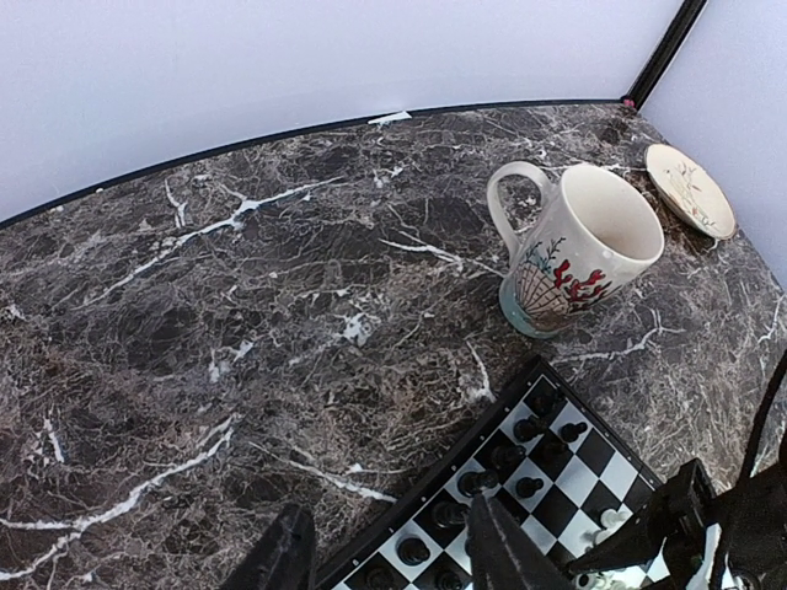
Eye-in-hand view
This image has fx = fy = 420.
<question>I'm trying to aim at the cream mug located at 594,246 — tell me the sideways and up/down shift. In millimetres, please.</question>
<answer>Right: 133 mm and up: 16 mm</answer>
